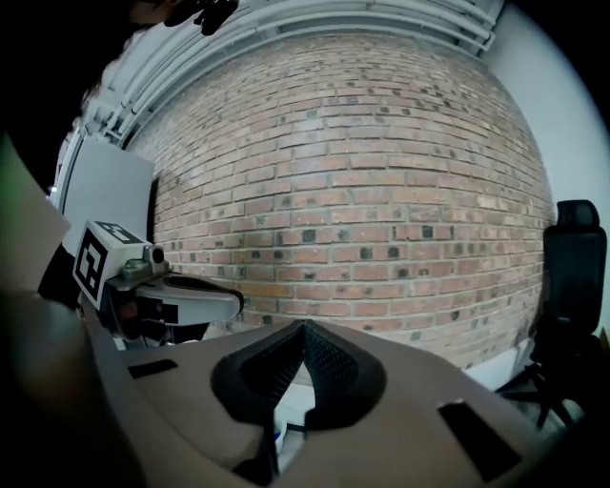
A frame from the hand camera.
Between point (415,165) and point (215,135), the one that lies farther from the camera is point (215,135).
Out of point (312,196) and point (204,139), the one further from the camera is point (204,139).
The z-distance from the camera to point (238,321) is 51.9 cm.
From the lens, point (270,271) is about 47.8 cm away.
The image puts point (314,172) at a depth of 43.5 cm.
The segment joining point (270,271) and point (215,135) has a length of 69.9 cm.
